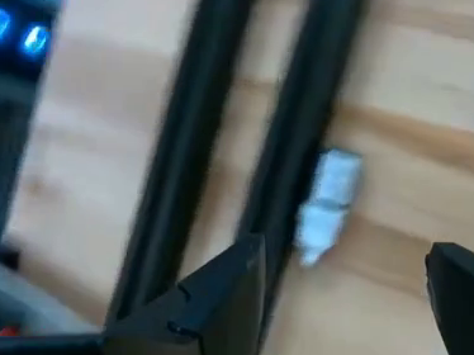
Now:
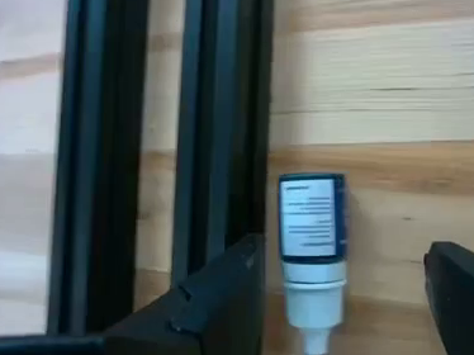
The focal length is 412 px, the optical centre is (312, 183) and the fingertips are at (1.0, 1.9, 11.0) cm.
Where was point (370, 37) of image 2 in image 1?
[438, 42]
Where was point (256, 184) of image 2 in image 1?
[326, 124]
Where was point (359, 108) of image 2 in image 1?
[413, 90]
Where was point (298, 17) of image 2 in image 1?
[391, 10]
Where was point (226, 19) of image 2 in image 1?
[342, 1]
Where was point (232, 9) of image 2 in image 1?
out of view
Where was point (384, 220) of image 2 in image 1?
[403, 175]
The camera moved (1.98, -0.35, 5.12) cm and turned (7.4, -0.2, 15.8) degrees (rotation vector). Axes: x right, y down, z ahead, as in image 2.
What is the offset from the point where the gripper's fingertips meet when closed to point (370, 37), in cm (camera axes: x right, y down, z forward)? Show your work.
In image 1: (438, 42)
Lens distortion: small
Corrected for the turn = (438, 42) rotated by (-7.4, 0.2, -15.8) degrees = (400, 71)
Disparity in y = 71 − 37 = 34 px
Pixels from centre = 71 − 183 = -112 px
Depth = (focal length × move down − pixels from centre × move ahead) / disparity = (412 × (-0.35) − (-112) × 5.12) / 34 = (-144.2 − (-573.44)) / 34 = 429.24 / 34 = 12.6 cm
Right of the camera = (x − centre x) × depth / focal length = (370 − 312) × 12.6 / 412 = 1.8 cm
Down from the camera = (y − centre y) × depth / focal length = (37 − 183) × 12.6 / 412 = -4.5 cm
Offset = (right, down, depth) − fingertips = (1.8, -4.5, 12.6) − (1.0, 1.9, 11.0) = (0.8, -6.4, 1.6) cm
Would the fingertips close on that exact spot? no
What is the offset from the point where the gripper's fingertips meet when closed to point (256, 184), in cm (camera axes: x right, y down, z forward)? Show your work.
In image 1: (326, 124)
Lens distortion: small
Corrected for the turn = (326, 124) rotated by (-7.4, 0.2, -15.8) degrees = (318, 175)
Disparity in x = 318 − 256 = 62 px
Pixels from centre = 318 − 312 = 6 px
Depth = (focal length × move right − pixels from centre × move ahead) / disparity = (412 × 1.98 − 6 × 5.12) / 62 = (815.76 − 30.72) / 62 = 785.04 / 62 = 12.7 cm
Right of the camera = (x − centre x) × depth / focal length = (256 − 312) × 12.7 / 412 = -1.7 cm
Down from the camera = (y − centre y) × depth / focal length = (184 − 183) × 12.7 / 412 = 0.0 cm
Offset = (right, down, depth) − fingertips = (-1.7, 0.0, 12.7) − (1.0, 1.9, 11.0) = (-2.7, -1.9, 1.7) cm
Would the fingertips close on that exact spot? no
